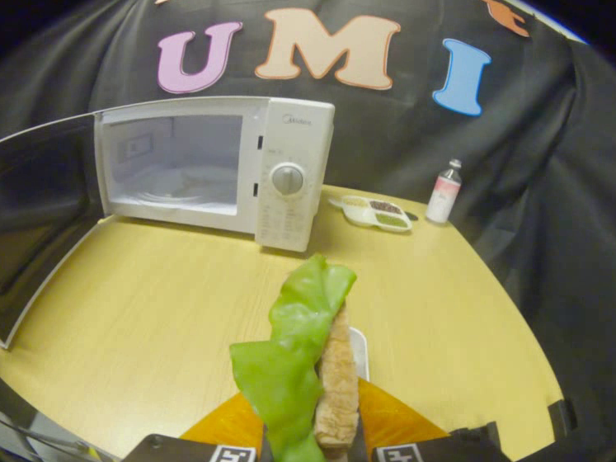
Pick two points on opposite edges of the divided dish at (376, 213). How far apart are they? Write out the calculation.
Real size ≈ 19.2 cm
Opposite edges: (332, 205), (412, 220)
Apparent size = √((412 - 332)² + (220 - 205)²) = 81 px
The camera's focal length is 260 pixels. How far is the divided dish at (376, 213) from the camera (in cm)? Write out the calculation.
Distance from the camera = focal length × real size / apparent size = 260 × 19.2 / 81 = 61.6 cm
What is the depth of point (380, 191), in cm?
72.8
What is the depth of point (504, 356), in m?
0.281
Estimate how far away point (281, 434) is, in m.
0.078
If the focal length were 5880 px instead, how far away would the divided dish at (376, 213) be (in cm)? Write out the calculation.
Distance from the camera = focal length × real size / apparent size = 5880 × 19.2 / 81 = 1393.8 cm
